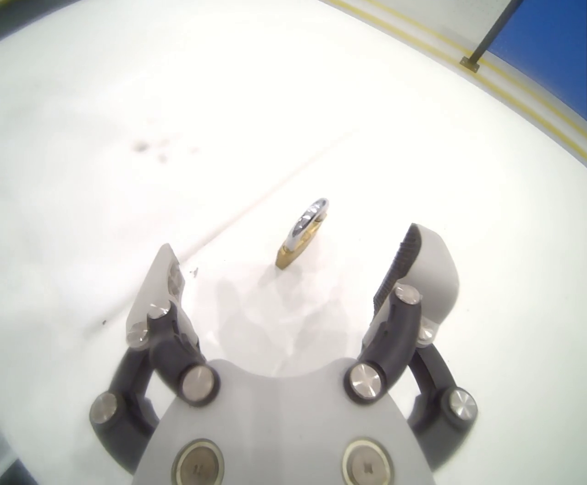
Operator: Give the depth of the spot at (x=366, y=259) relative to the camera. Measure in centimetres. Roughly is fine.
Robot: approximately 18 cm
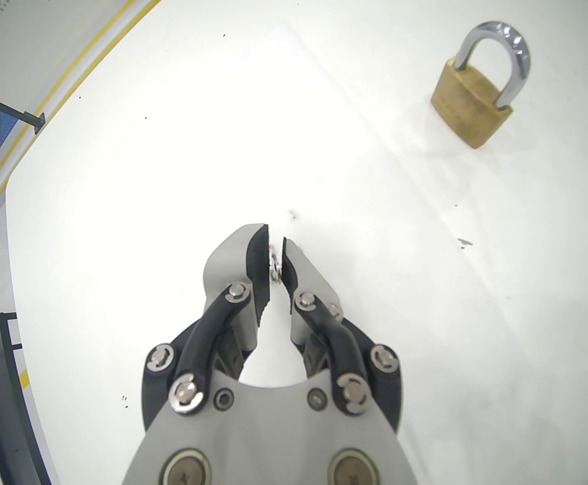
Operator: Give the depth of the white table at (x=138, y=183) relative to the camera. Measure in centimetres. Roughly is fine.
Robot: approximately 22 cm
